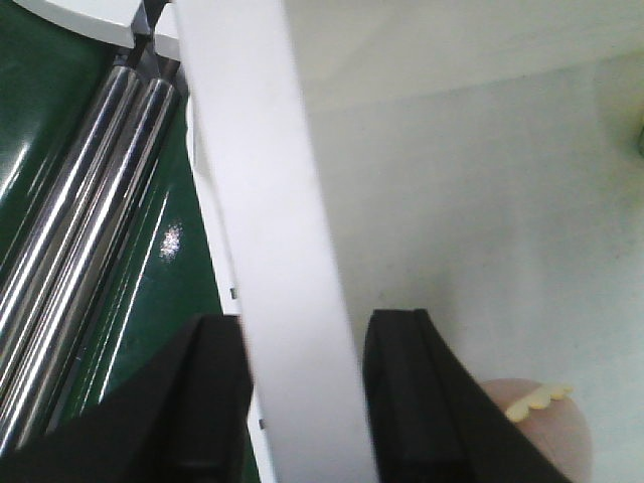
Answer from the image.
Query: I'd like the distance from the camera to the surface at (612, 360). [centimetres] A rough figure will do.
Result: 31 cm
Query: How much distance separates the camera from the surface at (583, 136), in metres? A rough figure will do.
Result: 0.33 m
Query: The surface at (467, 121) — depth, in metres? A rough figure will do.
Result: 0.32 m
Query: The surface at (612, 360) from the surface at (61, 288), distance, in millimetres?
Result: 398 mm
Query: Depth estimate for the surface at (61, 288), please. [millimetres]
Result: 400 mm
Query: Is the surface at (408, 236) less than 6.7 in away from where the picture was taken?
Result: nope
